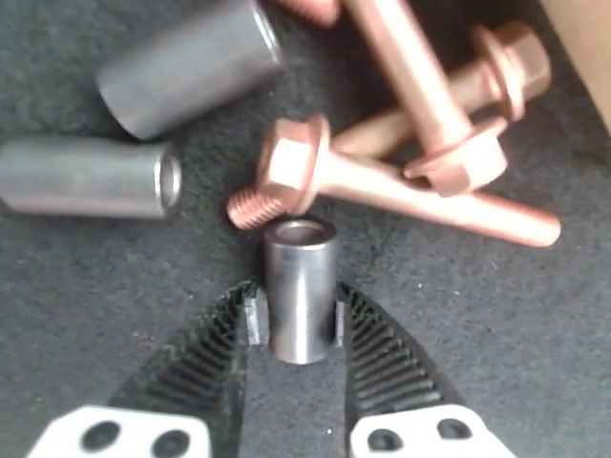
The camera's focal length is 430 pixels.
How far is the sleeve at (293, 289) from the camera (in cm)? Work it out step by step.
Physical span ≈ 1.8 cm
Endpoints: (266, 290), (335, 288)
Span in pixels = √((335 - 266)² + (290 - 288)²) = 69 px
Distance = focal length × physical span / span in pixels = 430 × 1.8 / 69 = 11.2 cm
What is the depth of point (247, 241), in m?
0.116
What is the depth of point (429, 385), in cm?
8.8
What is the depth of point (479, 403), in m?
0.138
